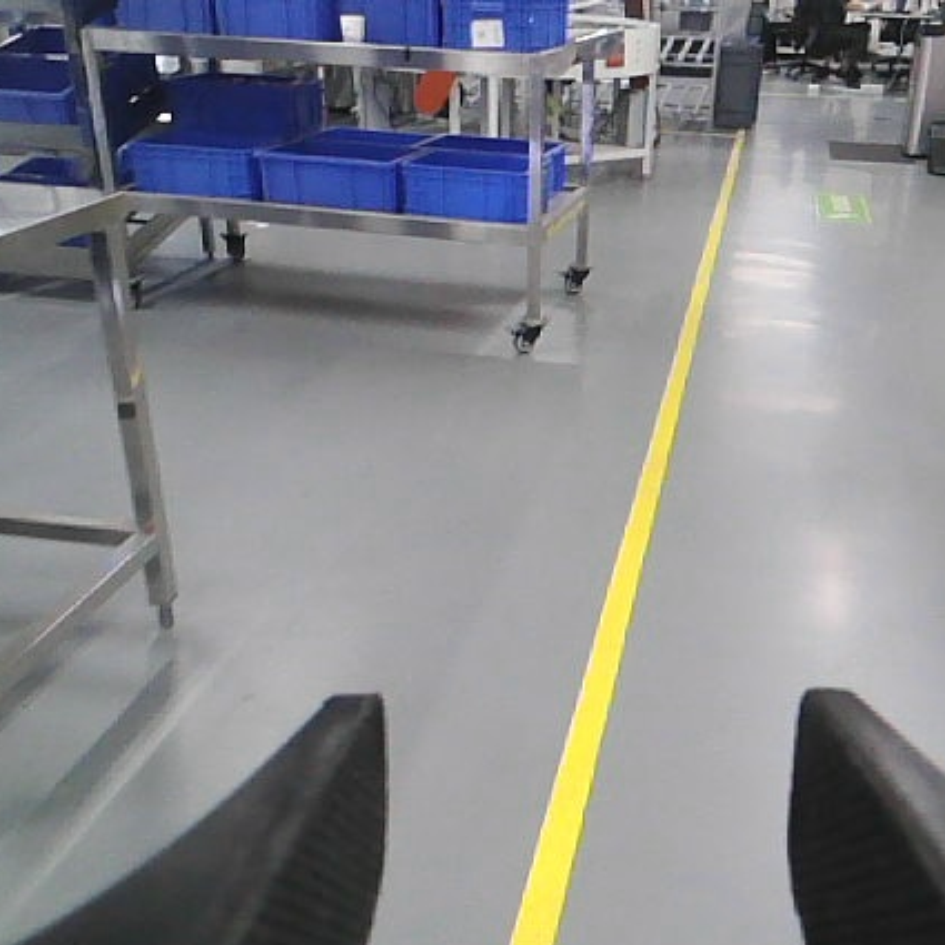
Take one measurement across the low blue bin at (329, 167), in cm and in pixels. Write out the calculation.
True size ≈ 46.1 cm
Opposite edges: (260, 160), (399, 175)
Size in pixels = √((399 − 260)² + (175 − 160)²) = 140 px
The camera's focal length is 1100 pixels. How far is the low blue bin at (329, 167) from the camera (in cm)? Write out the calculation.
Depth = focal length × true size ÷ size in pixels = 1100 × 46.1 ÷ 140 = 362.2 cm
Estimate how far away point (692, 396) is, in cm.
319.3
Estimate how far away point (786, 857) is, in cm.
155.5
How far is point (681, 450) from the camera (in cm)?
284.5
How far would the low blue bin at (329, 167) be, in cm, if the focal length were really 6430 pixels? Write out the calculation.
Depth = focal length × true size ÷ size in pixels = 6430 × 46.1 ÷ 140 = 2117.3 cm
